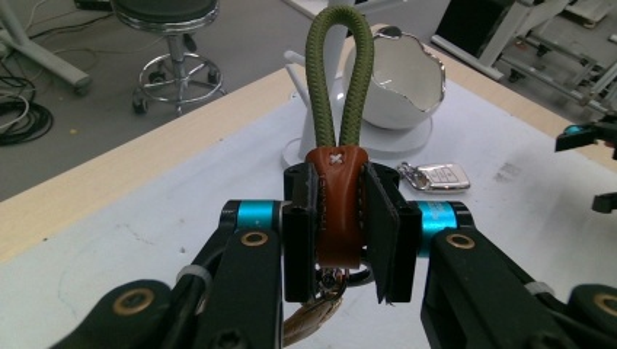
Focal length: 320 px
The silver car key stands 1.6 cm high.
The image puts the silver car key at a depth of 38.6 cm.
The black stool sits 123.6 cm from the camera.
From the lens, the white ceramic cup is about 44.7 cm away.
